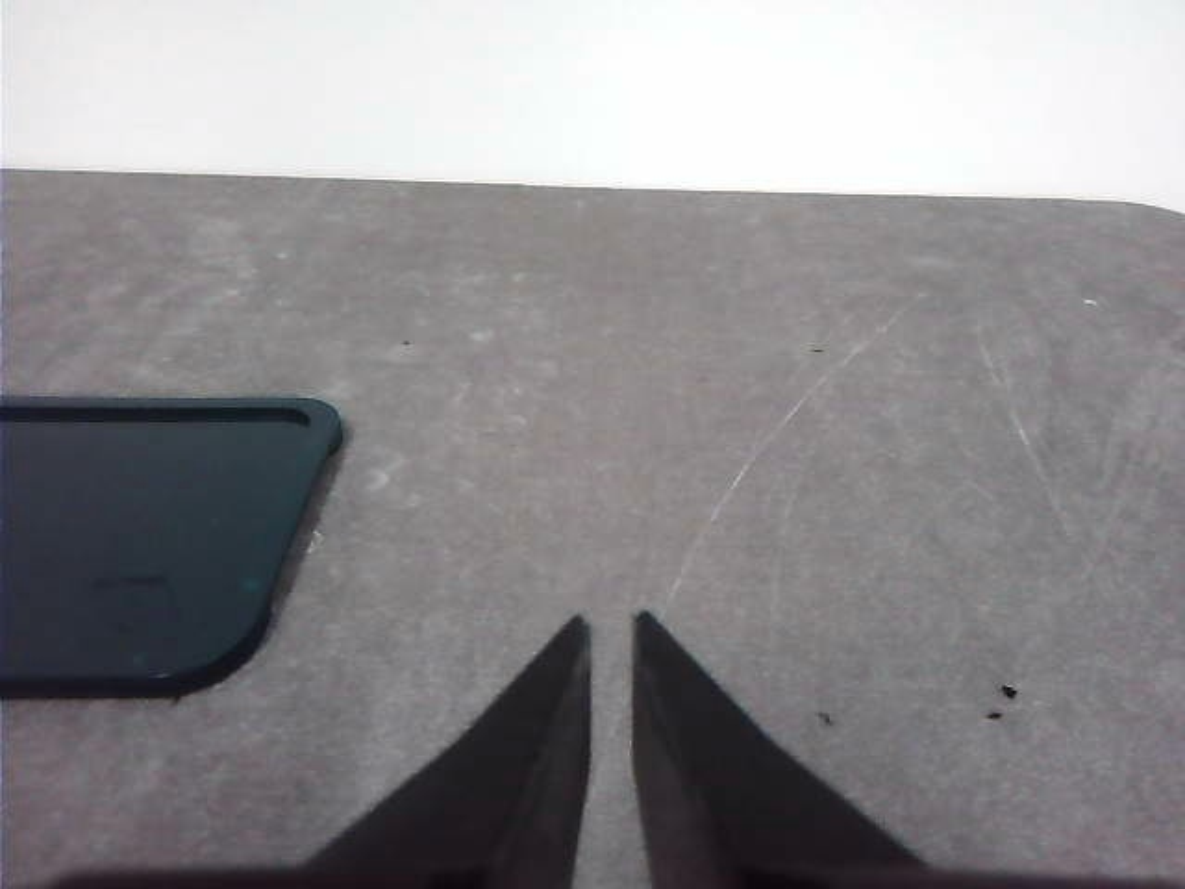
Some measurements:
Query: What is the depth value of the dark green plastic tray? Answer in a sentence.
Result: The dark green plastic tray is at a depth of 11.9 inches.
